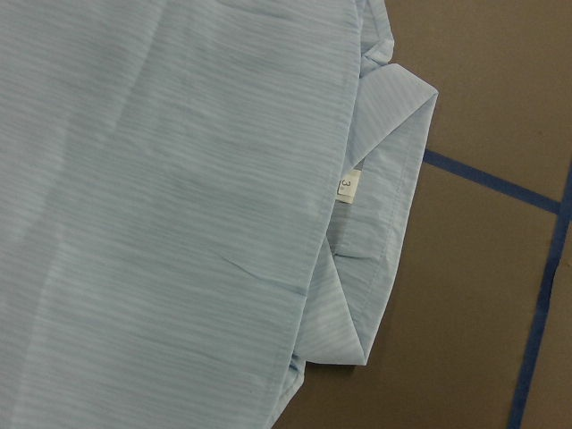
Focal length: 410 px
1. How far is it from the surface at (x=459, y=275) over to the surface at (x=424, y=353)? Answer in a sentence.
Taking depth into account, the surface at (x=459, y=275) and the surface at (x=424, y=353) are 58 mm apart.
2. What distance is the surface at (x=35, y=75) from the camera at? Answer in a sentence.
The range from the camera to the surface at (x=35, y=75) is 274 mm.
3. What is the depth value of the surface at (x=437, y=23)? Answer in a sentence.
The distance from the camera to the surface at (x=437, y=23) comes out to 317 mm.
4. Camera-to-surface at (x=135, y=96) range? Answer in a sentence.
From the lens, the surface at (x=135, y=96) is about 278 mm away.
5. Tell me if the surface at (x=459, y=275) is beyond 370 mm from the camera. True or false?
False
